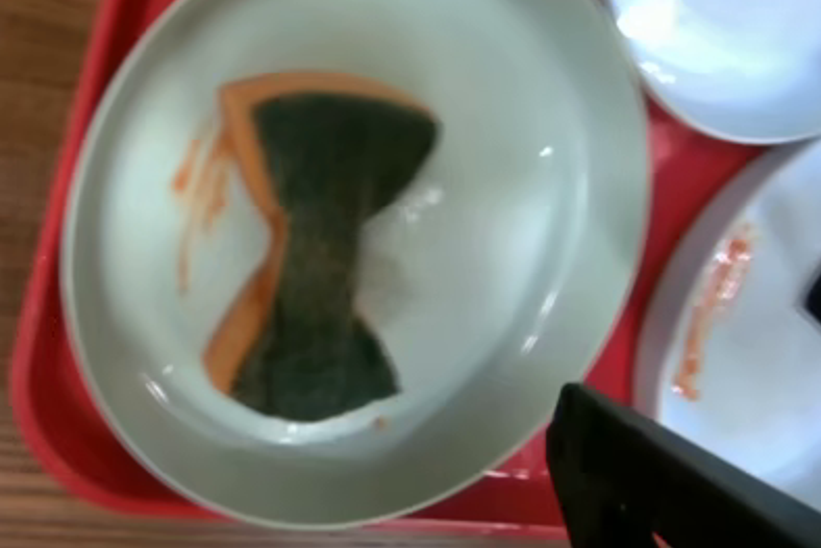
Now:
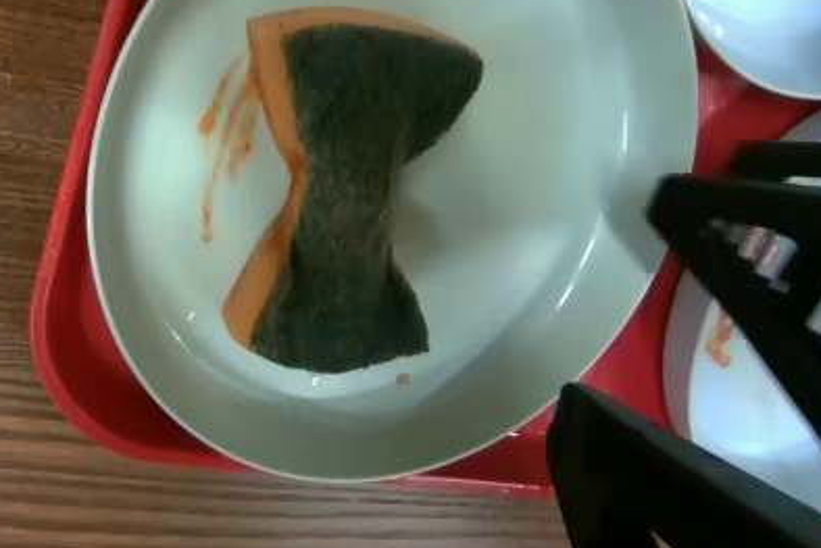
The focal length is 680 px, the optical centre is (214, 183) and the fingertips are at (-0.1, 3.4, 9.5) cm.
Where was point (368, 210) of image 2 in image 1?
[338, 267]
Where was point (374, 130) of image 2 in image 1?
[339, 191]
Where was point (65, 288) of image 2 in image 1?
[44, 343]
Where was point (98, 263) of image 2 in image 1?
[78, 318]
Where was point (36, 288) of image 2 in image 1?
[16, 344]
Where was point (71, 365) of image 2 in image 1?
[51, 419]
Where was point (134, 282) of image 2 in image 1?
[113, 335]
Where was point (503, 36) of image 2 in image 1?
[461, 95]
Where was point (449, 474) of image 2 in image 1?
[428, 515]
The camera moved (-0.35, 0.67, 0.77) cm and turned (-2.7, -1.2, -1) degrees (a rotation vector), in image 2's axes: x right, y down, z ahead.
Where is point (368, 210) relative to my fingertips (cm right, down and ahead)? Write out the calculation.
Match in image 1: (338, 267)
Lens distortion: small
Corrected for the turn = (338, 267) rotated by (2.7, 1.2, 1) degrees = (351, 237)
Parallax in y = 237 - 210 = 27 px
Pixels from centre = 237 - 183 = 54 px
Depth = (focal length · move down - pixels from centre · move ahead) / parallax = (680 · 0.67 - 54 · 0.77) / 27 = (455.6 - 41.58) / 27 = 414.02 / 27 = 15.3 cm
Right of the camera = (x - centre x) · depth / focal length = (368 - 214) · 15.3 / 680 = 3.5 cm
Down from the camera = (y - centre y) · depth / focal length = (210 - 183) · 15.3 / 680 = 0.6 cm
From the fingertips = (right, down, depth) - fingertips = (3.5, 0.6, 15.3) - (-0.1, 3.4, 9.5) = (3.6, -2.8, 5.8) cm
Between the fingers? no
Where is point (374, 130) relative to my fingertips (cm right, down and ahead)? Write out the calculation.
Match in image 1: (339, 191)
Lens distortion: small
Corrected for the turn = (339, 191) rotated by (2.7, 1.2, 1) degrees = (354, 161)
Parallax in y = 161 - 130 = 31 px
Pixels from centre = 161 - 183 = -22 px
Depth = (focal length · move down - pixels from centre · move ahead) / parallax = (680 · 0.67 - (-22) · 0.77) / 31 = (455.6 - (-16.94)) / 31 = 472.54 / 31 = 15.2 cm
Right of the camera = (x - centre x) · depth / focal length = (374 - 214) · 15.2 / 680 = 3.6 cm
Down from the camera = (y - centre y) · depth / focal length = (130 - 183) · 15.2 / 680 = -1.2 cm
From the fingertips = (right, down, depth) - fingertips = (3.6, -1.2, 15.2) - (-0.1, 3.4, 9.5) = (3.7, -4.6, 5.7) cm
Between the fingers? no
